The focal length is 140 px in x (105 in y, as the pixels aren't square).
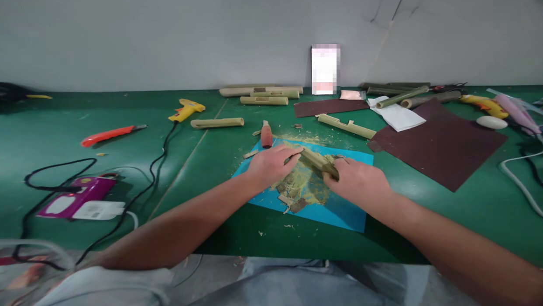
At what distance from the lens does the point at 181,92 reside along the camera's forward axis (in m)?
0.635

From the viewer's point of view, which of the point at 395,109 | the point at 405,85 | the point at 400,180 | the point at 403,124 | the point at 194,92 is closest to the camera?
the point at 400,180

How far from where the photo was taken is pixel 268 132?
381 mm

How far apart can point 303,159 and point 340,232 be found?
0.200 m

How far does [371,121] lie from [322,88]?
8.25 inches

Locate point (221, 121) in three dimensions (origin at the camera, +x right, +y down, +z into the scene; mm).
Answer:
(-135, -118, 443)

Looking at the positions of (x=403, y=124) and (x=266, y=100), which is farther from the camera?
(x=266, y=100)

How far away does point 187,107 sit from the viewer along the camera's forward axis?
53.2 centimetres

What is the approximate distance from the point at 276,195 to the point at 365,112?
393 millimetres

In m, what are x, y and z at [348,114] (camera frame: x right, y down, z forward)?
(0.227, -0.154, 0.372)

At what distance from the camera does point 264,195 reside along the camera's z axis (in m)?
0.304

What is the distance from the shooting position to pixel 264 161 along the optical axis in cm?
25.8

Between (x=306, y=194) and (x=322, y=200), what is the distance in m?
0.037

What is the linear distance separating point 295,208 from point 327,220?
65mm

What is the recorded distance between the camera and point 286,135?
0.383 m

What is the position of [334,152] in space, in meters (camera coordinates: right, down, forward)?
(0.150, -0.001, 0.311)

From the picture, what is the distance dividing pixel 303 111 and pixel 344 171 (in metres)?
0.309

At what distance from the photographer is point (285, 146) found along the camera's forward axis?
286 millimetres

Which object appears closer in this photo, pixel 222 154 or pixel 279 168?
pixel 279 168

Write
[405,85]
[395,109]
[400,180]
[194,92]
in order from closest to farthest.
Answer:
[400,180], [395,109], [405,85], [194,92]

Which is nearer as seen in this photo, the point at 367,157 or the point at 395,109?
the point at 367,157

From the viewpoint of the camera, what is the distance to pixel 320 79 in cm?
40.4

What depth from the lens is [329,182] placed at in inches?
9.40
